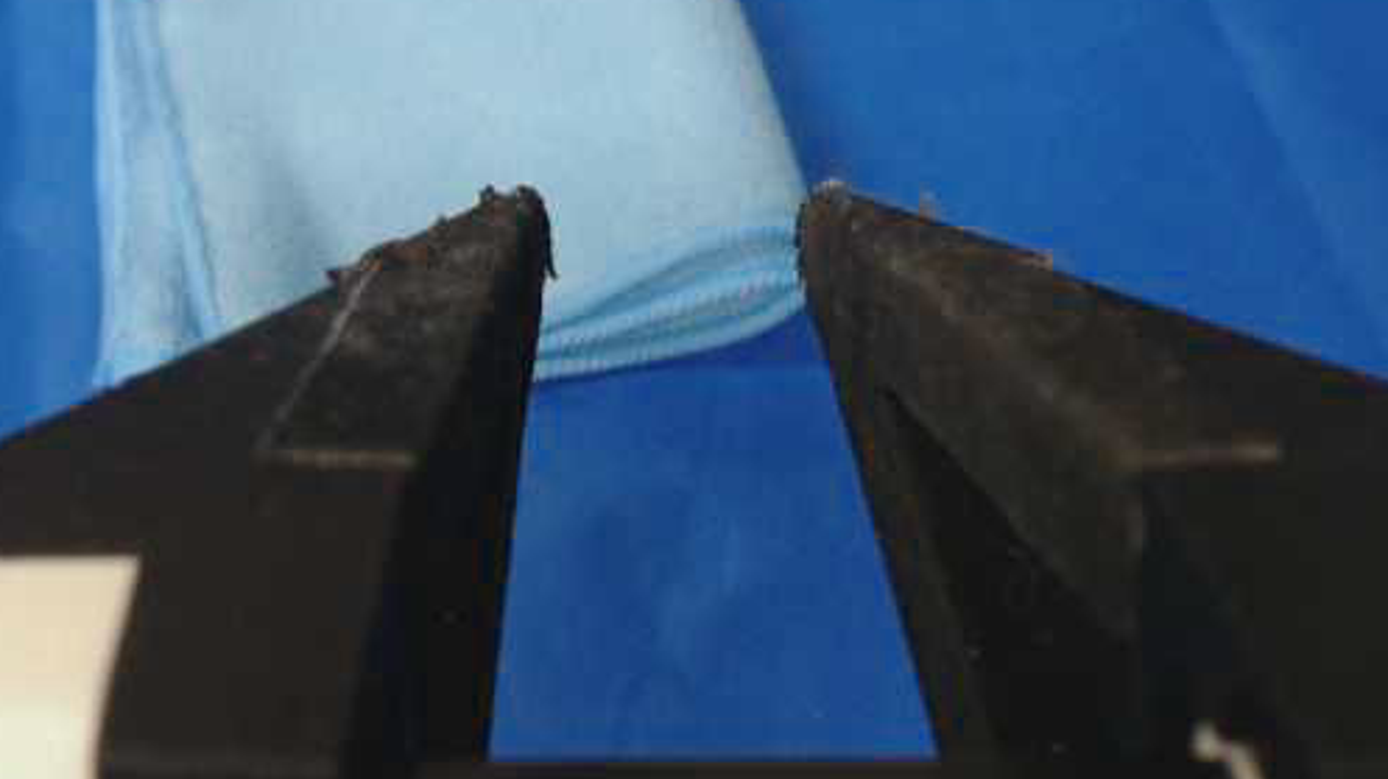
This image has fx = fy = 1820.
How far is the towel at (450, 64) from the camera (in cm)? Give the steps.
Physical size ≈ 14.2 cm
Endpoints: (98, 71), (760, 59)
Size in the image = √((760 − 98)² + (71 − 59)²) = 662 px
Depth = focal length × physical size ÷ size in the image = 1820 × 14.2 ÷ 662 = 39.0 cm
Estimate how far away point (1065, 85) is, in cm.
39.8
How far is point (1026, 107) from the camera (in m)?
0.394
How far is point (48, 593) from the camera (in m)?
0.077
